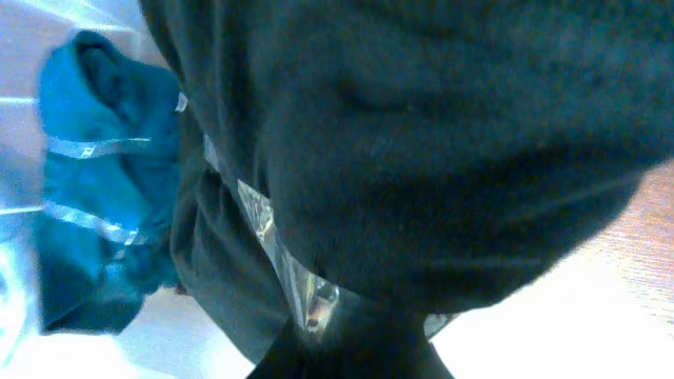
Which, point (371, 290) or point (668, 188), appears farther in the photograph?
point (668, 188)

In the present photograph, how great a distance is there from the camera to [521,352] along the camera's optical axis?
0.888 ft

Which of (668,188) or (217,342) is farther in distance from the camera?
(217,342)

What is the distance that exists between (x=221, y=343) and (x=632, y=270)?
0.350 meters

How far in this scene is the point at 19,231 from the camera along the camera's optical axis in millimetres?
293

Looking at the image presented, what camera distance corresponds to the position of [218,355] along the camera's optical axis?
0.335 metres

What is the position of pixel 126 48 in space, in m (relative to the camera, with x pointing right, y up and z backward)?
(-0.185, 0.124, -0.302)

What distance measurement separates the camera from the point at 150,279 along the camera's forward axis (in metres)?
0.276

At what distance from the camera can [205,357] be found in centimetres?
33.9

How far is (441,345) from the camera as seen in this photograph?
284mm

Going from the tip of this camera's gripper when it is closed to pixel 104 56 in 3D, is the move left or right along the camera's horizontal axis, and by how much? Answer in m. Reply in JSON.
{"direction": "left", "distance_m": 0.156}

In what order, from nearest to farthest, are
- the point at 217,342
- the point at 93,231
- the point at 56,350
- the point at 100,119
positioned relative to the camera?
the point at 100,119, the point at 93,231, the point at 217,342, the point at 56,350

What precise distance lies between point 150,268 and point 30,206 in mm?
121

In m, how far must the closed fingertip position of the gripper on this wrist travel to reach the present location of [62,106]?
0.251

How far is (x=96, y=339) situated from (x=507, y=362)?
1.350 feet

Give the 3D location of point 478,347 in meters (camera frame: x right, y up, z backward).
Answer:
(0.118, -0.131, -0.278)

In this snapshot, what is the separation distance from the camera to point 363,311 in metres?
0.065

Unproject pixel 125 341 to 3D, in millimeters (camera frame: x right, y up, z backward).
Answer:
(-221, -163, -359)

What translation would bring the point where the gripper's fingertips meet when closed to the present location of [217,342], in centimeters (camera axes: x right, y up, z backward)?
(-11.4, -11.7, -23.8)

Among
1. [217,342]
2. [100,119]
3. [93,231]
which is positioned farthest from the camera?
[217,342]

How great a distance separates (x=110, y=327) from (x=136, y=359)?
4.88 inches

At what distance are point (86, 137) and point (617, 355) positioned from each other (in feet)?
1.382

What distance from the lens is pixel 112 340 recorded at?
1.194 ft

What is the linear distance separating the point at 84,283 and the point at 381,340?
0.960ft

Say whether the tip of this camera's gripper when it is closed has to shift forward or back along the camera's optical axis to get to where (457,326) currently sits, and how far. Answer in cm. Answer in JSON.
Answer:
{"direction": "forward", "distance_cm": 18.5}

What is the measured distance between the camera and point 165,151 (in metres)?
0.251

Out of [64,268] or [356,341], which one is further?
[64,268]
